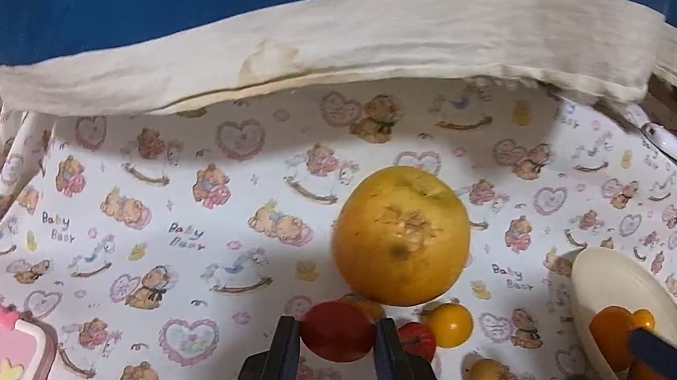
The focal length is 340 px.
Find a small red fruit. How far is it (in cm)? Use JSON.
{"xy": [337, 331], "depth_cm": 11.8}
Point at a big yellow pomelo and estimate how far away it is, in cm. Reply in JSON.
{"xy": [401, 236], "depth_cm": 17.6}
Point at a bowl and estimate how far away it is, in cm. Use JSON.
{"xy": [609, 277], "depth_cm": 25.3}
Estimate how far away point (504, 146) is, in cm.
22.4
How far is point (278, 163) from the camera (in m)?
0.242
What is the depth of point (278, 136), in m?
0.230
